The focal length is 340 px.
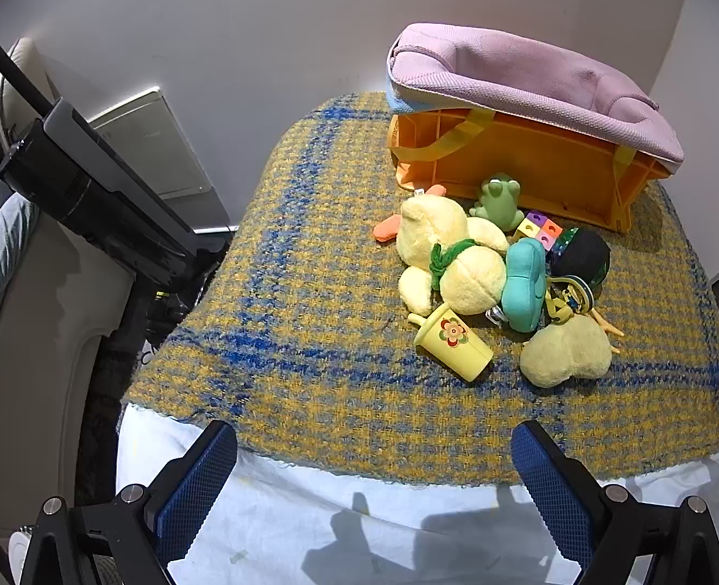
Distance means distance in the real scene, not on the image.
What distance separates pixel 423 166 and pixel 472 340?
19.1 cm

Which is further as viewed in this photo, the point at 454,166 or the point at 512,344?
the point at 454,166

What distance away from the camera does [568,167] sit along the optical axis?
257mm

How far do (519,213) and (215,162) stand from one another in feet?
2.304

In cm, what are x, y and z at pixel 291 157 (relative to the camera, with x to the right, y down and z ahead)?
(-9.0, -18.0, 41.0)

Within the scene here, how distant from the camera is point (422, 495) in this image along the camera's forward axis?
20.0cm

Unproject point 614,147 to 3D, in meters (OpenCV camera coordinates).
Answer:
(0.224, -0.139, 0.211)

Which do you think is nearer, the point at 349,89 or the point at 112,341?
the point at 349,89

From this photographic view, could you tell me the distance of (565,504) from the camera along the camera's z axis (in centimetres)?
6.0

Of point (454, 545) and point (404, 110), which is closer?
point (454, 545)

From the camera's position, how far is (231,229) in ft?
3.081

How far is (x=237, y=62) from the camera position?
47.2 centimetres

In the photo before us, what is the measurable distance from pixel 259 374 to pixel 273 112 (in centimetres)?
53.2

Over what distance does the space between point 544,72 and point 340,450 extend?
1.503 ft

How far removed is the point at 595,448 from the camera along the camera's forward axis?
0.638ft

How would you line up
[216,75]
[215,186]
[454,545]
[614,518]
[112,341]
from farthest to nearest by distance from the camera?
[112,341]
[215,186]
[216,75]
[454,545]
[614,518]

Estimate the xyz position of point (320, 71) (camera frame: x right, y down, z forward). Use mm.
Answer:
(-70, -386, 482)

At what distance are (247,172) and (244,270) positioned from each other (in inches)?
20.26

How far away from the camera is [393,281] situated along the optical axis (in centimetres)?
29.9

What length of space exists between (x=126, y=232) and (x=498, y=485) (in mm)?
843

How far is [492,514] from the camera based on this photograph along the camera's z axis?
0.598 ft

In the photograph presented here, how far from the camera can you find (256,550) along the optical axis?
180mm

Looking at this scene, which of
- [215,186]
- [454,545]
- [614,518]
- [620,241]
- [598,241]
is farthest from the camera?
[215,186]
